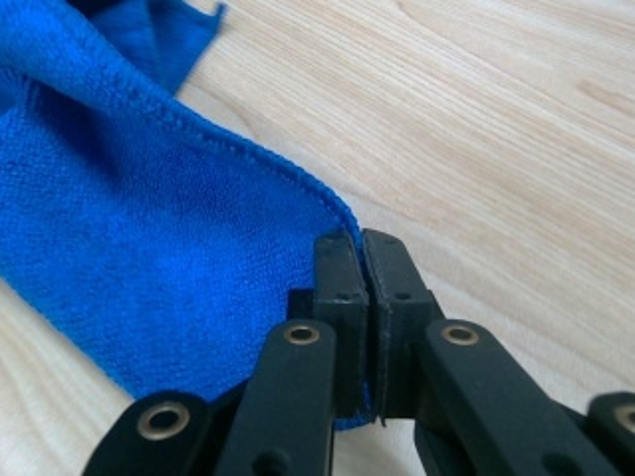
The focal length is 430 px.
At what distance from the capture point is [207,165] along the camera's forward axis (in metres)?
0.14

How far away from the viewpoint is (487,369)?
6.1cm

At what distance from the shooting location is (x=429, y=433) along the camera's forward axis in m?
0.07

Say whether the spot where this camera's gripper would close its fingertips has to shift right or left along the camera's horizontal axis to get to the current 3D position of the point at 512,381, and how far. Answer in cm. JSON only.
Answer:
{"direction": "right", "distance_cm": 1.8}

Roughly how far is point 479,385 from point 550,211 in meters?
0.11

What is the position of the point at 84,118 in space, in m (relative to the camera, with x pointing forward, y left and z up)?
(0.167, 0.091, 0.047)

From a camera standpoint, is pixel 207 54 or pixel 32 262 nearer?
pixel 32 262

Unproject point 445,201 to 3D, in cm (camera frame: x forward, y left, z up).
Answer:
(15.0, -4.4, 1.3)

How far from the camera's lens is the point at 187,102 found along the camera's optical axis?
0.605 feet

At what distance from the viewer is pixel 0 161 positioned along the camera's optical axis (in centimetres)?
15.6

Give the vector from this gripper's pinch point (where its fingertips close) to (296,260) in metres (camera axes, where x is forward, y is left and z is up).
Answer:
(0.011, 0.015, 0.000)

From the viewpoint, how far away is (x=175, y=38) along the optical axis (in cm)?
20.0

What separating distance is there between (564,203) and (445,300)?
0.182ft

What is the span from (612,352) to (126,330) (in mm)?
136

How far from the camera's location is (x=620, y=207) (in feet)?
0.47

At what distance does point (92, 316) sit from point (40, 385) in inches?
1.25

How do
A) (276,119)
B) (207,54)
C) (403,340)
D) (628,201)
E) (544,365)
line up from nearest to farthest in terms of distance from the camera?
(403,340) → (544,365) → (628,201) → (276,119) → (207,54)

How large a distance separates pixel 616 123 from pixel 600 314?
0.256ft

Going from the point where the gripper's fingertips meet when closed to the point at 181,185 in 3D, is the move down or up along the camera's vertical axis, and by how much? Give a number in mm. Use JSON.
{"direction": "up", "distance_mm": 24}

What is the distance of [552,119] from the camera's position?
16.3 cm

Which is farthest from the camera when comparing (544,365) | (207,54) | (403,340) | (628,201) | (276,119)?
(207,54)

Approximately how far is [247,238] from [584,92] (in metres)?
0.14

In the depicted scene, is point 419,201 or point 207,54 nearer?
point 419,201

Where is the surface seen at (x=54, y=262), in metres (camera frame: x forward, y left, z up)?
(0.136, 0.083, -0.008)

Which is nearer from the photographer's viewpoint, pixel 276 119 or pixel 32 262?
pixel 32 262

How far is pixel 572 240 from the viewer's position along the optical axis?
13.9 cm

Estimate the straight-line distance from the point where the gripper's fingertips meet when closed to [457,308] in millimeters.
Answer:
42
